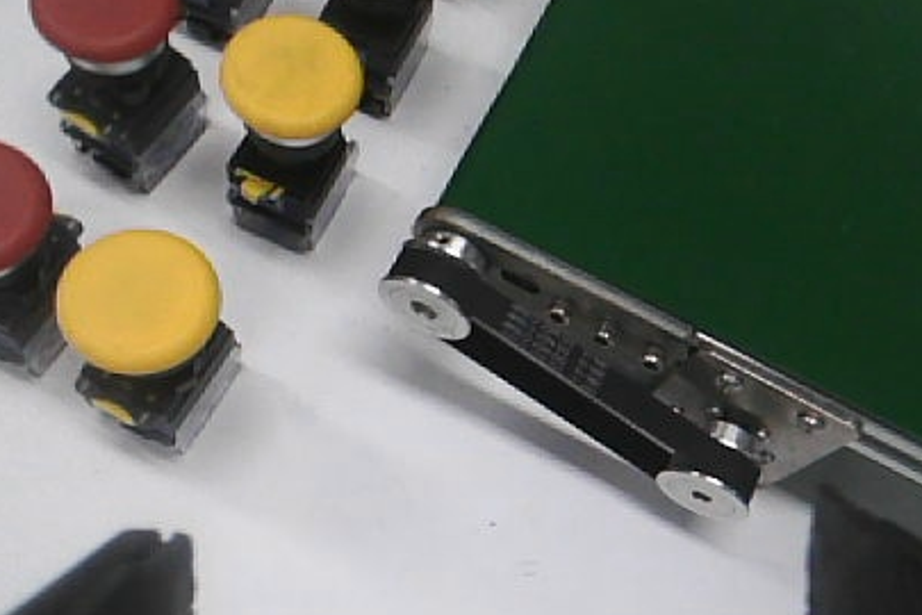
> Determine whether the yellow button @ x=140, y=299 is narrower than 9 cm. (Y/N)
Y.
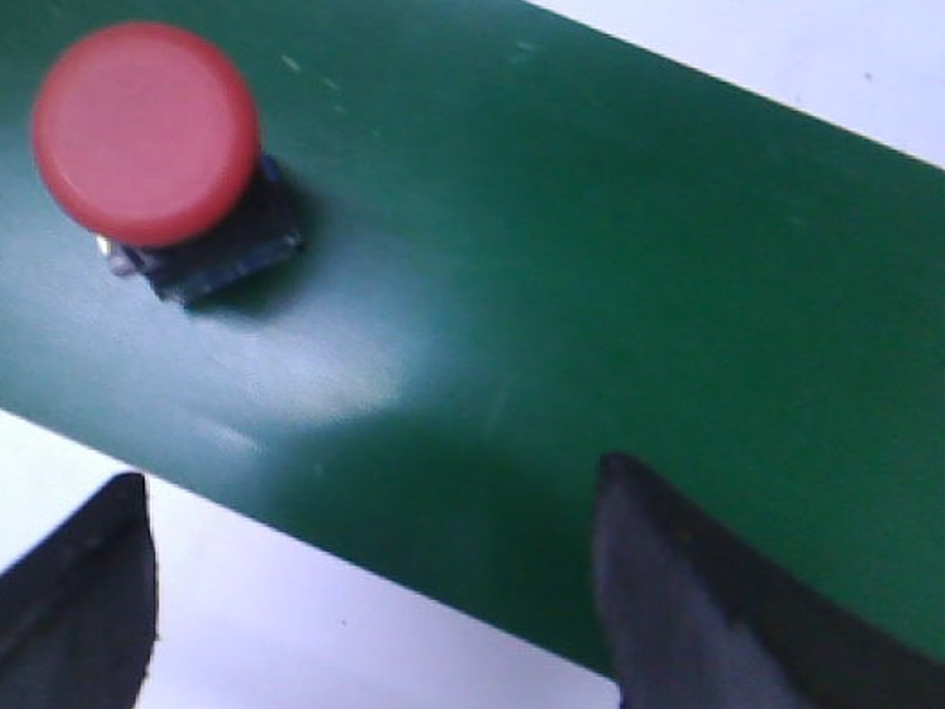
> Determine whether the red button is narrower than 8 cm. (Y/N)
Y.
